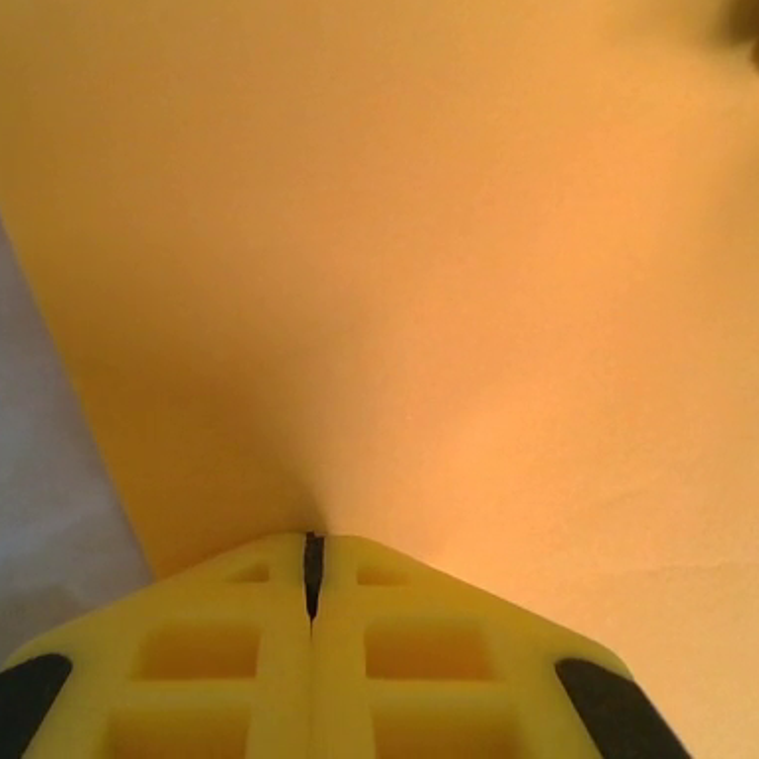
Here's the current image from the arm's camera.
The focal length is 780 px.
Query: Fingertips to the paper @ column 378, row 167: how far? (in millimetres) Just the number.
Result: 49
